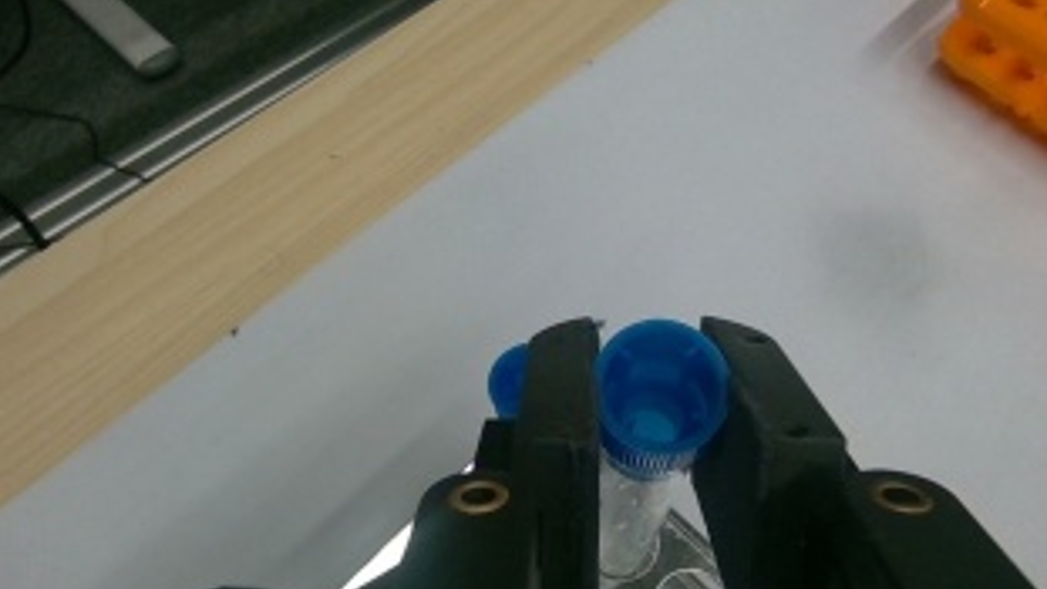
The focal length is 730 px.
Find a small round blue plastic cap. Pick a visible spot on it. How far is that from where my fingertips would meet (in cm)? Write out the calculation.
Where the fingertips would meet: pixel (641, 382), depth ≈ 11.4 cm
Small round blue plastic cap: pixel (661, 368), depth ≈ 9.5 cm
Ahead = object depth - fingertip depth = 9.5 - 11.4 = -1.9 cm
Right of the fingertips ≈ 0.1 cm
Down from the fingertips ≈ -0.3 cm
Straight-line distance = √(ahead² + right² + down²) = √((-1.9)² + 0.1² + (-0.3)²) = 1.9 cm
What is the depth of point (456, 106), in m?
0.354
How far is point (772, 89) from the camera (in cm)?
34.6
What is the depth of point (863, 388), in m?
0.282
